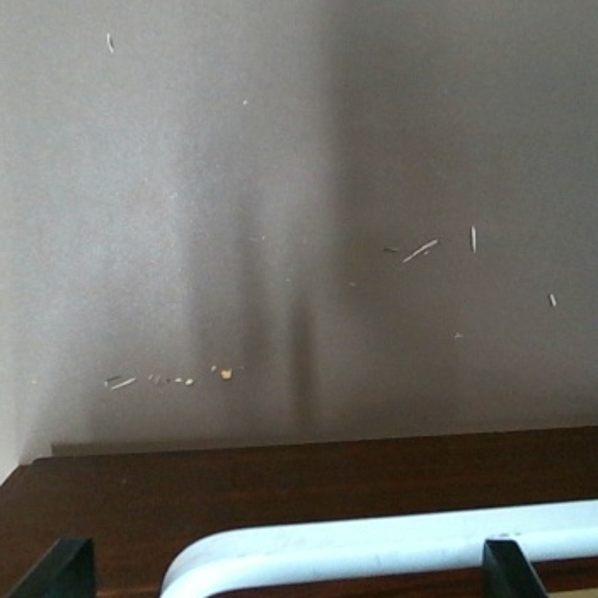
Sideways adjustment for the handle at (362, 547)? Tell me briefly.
The TCP must translate sideways to align with the handle at (362, 547), by 0.018 m right.
